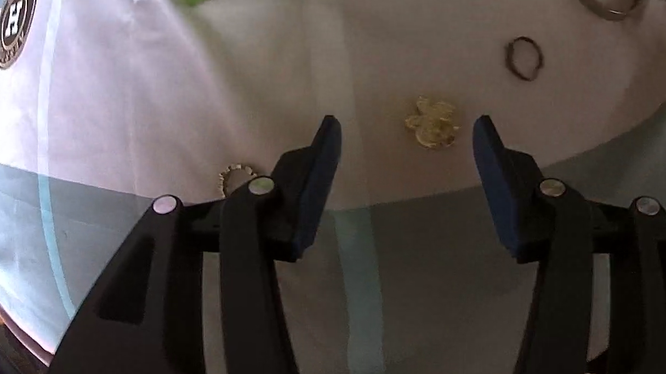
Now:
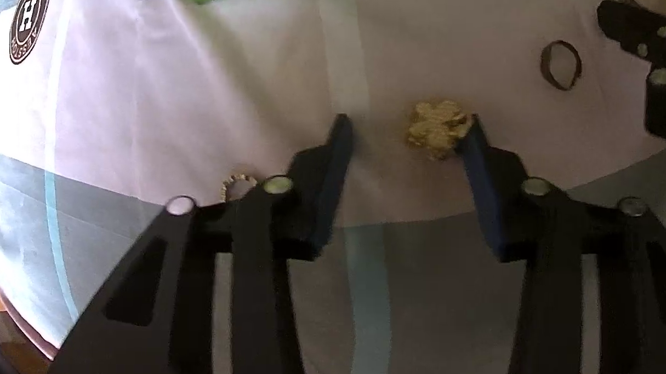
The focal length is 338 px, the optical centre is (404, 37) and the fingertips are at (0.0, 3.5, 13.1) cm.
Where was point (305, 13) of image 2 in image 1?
[293, 16]
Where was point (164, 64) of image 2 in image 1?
[159, 65]
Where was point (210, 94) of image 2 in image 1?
[206, 92]
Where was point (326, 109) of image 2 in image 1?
[314, 106]
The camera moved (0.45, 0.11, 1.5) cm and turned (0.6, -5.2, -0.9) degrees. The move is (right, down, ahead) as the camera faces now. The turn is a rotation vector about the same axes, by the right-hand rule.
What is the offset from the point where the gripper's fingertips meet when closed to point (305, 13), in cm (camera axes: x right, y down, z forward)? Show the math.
Match in image 1: (293, 16)
Lens distortion: small
Corrected for the turn = (293, 16) rotated by (-0.6, 5.2, 0.9) degrees = (326, 19)
Disparity in x = 326 - 305 = 21 px
Pixels from centre = 326 - 404 = -78 px
Depth = (focal length * move right - pixels from centre * move ahead) / disparity = (338 * 0.45 - (-78) * 1.5) / 21 = (152.1 - (-117)) / 21 = 269.1 / 21 = 12.8 cm
Right of the camera: about -3.9 cm
Down from the camera: about -0.9 cm
Offset = (right, down, depth) - fingertips = (-3.9, -0.9, 12.8) - (0.0, 3.5, 13.1) = (-3.9, -4.4, -0.3) cm
Would closing now pinch that exact spot? no
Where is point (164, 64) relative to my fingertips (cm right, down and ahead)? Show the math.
Match in image 1: (159, 65)
Lens distortion: large, but it has little effect on this depth
Corrected for the turn = (159, 65) rotated by (-0.6, 5.2, 0.9) degrees = (202, 63)
Disparity in x = 202 - 164 = 38 px
Pixels from centre = 202 - 404 = -202 px
Depth = (focal length * move right - pixels from centre * move ahead) / disparity = (338 * 0.45 - (-202) * 1.5) / 38 = (152.1 - (-303)) / 38 = 455.1 / 38 = 12.0 cm
Right of the camera: about -10.5 cm
Down from the camera: about 1.2 cm
Offset = (right, down, depth) - fingertips = (-10.5, 1.2, 12.0) - (0.0, 3.5, 13.1) = (-10.5, -2.3, -1.1) cm
Would closing now pinch that exact spot? no
